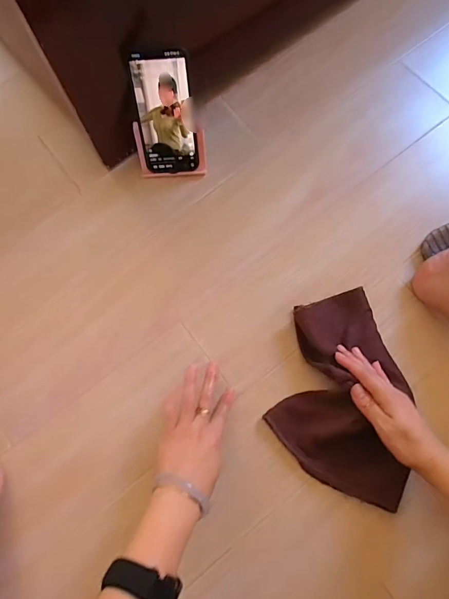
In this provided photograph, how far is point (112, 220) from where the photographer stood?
0.593 m

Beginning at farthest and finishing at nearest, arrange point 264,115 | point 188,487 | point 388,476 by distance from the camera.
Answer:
point 264,115 → point 388,476 → point 188,487

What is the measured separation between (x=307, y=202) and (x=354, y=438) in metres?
0.331

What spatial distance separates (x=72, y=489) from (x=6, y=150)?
516mm

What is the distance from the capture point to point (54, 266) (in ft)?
1.864

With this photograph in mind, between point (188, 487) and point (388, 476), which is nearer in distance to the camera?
point (188, 487)

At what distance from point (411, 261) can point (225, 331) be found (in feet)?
0.920

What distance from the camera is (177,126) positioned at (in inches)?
21.82

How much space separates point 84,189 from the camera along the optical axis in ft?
2.004

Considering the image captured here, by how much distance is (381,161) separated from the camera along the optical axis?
613mm

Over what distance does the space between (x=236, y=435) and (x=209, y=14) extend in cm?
59.7

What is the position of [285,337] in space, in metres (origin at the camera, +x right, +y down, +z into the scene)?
(0.083, 0.051, 0.542)

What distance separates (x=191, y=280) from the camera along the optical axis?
562 millimetres

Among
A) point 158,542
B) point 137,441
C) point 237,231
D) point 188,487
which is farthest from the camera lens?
point 237,231

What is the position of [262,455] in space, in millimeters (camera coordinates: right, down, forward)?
(47, 194, 499)

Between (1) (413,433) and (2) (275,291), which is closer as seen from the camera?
(1) (413,433)

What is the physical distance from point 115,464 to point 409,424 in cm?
35.3

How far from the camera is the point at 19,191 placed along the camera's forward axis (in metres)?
0.613

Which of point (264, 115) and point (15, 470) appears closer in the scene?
point (15, 470)

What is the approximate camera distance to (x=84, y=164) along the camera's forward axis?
621 mm

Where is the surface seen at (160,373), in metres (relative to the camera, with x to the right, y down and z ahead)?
(-0.086, 0.098, 0.530)

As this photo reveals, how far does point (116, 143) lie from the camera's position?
0.608 meters

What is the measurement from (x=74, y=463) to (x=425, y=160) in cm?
67.0
